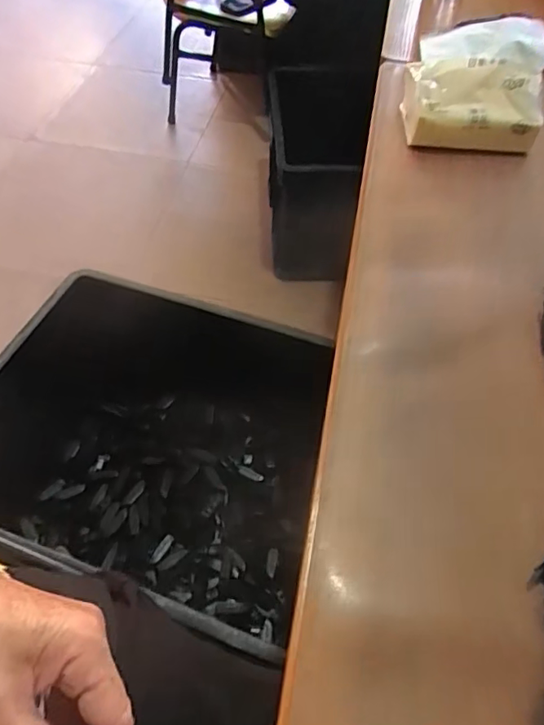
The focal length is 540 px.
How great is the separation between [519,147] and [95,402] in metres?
0.834

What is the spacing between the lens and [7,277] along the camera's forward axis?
1299 millimetres

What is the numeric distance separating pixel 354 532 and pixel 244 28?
1599 mm

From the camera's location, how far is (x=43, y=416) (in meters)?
1.046

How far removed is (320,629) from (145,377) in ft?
2.668

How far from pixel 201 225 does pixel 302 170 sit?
2.026 ft

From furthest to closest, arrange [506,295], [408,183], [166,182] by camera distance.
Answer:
1. [166,182]
2. [408,183]
3. [506,295]

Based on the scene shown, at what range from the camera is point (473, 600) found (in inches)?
12.30

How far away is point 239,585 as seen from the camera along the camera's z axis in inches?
33.51

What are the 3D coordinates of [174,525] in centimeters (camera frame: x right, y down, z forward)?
(-15.5, 26.0, 87.3)

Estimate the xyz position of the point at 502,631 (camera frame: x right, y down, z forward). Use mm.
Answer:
(128, 148, 299)

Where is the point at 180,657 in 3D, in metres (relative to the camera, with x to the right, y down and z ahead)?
(-0.070, 0.228, 0.425)

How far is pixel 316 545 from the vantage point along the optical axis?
324mm

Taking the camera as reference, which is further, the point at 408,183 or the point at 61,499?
the point at 61,499

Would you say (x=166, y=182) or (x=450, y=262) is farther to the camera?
(x=166, y=182)

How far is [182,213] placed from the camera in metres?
1.626

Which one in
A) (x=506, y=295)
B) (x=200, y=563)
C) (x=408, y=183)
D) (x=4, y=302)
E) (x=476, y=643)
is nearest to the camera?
(x=476, y=643)

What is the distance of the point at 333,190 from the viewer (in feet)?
3.554

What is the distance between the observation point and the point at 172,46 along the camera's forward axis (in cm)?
161.0

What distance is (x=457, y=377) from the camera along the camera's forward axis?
412mm

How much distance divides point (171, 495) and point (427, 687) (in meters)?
0.661

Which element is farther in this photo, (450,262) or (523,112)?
(523,112)

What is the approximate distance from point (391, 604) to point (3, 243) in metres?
1.740
